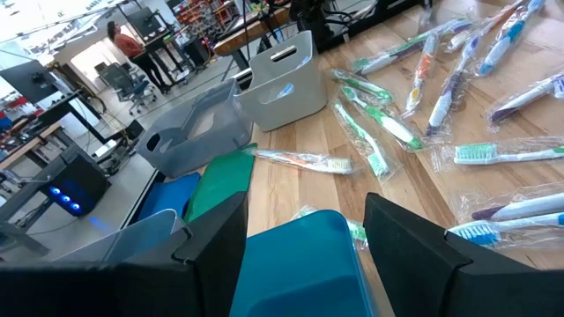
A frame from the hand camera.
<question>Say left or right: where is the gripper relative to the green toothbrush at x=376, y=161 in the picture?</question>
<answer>Left</answer>
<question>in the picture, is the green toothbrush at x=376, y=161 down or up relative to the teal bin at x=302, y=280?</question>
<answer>Up</answer>
